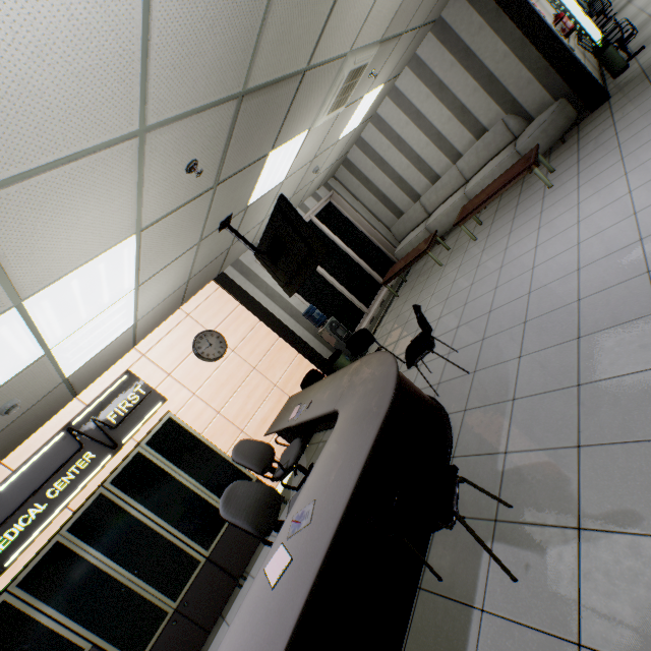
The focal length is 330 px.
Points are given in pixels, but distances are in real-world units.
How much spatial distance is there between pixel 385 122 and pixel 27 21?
314 inches

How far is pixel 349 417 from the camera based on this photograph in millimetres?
3148

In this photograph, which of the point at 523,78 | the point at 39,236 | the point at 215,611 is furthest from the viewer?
the point at 523,78

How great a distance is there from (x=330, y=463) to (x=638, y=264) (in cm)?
303

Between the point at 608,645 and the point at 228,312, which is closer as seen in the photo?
the point at 608,645

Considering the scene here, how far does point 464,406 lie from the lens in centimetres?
317

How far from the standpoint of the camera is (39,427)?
4176mm

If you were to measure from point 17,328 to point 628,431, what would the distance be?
4.04m

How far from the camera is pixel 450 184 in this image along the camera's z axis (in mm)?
7805

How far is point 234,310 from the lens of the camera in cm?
623

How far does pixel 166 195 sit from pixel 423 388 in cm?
341

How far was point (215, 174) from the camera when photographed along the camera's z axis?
318 cm

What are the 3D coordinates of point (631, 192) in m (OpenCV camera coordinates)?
(3.20, -1.39, 3.41)

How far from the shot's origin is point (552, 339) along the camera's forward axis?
2.85 m

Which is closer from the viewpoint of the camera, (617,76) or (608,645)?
(608,645)

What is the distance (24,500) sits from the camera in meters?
3.84

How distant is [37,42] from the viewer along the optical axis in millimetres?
1223

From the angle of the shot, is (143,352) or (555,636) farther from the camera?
(143,352)

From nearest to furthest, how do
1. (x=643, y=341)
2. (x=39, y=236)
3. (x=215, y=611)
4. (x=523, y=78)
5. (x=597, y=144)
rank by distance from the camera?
(x=39, y=236) → (x=643, y=341) → (x=215, y=611) → (x=597, y=144) → (x=523, y=78)

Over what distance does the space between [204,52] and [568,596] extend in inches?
139

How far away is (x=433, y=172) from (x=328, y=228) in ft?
9.59

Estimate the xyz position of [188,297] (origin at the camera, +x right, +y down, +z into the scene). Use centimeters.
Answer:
(-239, -49, 568)

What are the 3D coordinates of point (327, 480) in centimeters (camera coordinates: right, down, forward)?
(1, 125, 263)
